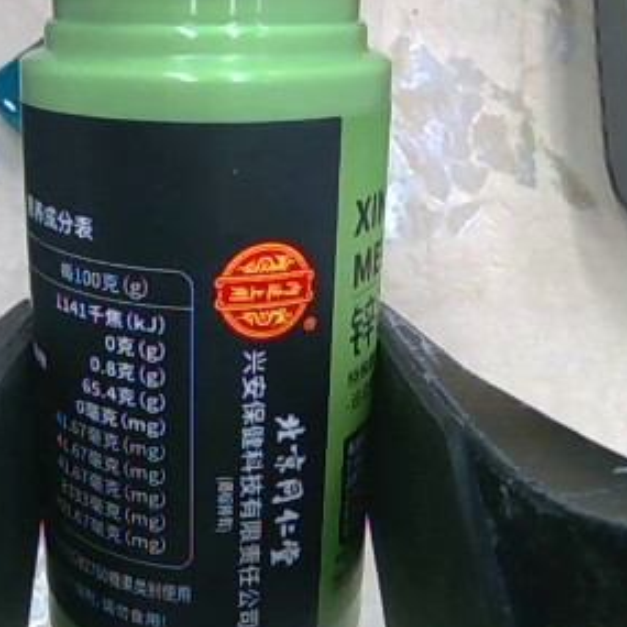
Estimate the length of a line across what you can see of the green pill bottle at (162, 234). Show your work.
Real size ≈ 4.5 cm
Endpoints: (29, 234), (381, 234)
Apparent size = 381 - 29 = 352 px
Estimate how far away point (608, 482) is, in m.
0.074
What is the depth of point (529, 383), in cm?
35.4
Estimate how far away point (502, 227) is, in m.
0.377
